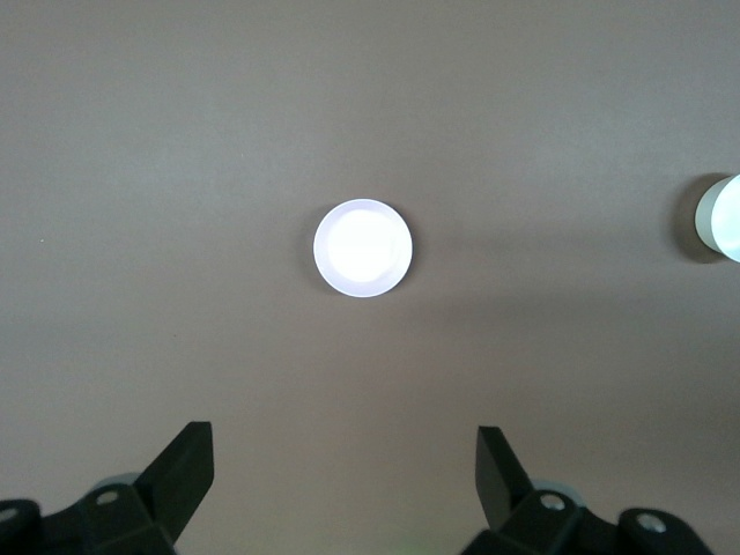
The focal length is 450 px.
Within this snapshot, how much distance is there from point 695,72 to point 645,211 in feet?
0.582

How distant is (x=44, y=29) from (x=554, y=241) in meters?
0.683

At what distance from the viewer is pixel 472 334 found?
605 millimetres

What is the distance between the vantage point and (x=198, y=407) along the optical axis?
616mm

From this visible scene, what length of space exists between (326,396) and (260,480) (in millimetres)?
159

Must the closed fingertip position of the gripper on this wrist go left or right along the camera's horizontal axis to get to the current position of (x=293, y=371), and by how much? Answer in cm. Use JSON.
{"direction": "left", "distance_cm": 9.9}

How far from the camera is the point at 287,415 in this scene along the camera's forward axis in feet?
2.033

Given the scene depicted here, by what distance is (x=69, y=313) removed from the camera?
0.593 metres

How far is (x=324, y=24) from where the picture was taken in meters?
0.541

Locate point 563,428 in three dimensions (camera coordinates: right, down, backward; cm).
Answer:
(26.6, 20.4, -62.4)

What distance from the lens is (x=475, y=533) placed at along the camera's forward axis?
64.8cm

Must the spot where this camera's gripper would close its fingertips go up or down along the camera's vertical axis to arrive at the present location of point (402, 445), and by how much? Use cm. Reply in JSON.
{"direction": "down", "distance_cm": 16.7}

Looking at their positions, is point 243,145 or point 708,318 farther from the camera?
point 708,318

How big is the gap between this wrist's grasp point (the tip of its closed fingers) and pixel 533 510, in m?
0.077

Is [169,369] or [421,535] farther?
[421,535]

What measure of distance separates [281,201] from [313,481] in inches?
15.46

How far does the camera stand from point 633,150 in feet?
1.868

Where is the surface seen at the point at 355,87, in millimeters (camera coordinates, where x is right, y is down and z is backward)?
(-22, -242, -553)

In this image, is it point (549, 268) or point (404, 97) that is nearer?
point (404, 97)

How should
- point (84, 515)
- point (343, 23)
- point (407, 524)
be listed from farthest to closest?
point (407, 524), point (343, 23), point (84, 515)

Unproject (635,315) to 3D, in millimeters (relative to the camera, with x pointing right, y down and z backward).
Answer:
(354, 44, -602)

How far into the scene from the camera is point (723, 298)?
0.600m

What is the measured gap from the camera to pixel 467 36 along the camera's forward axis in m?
0.545

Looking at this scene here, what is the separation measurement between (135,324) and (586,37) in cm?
68.4

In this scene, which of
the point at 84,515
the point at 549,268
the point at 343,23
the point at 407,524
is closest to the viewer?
the point at 84,515

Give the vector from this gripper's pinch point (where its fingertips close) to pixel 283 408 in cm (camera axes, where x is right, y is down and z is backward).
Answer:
(-11.4, 11.2, -45.4)

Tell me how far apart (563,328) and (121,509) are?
0.592m
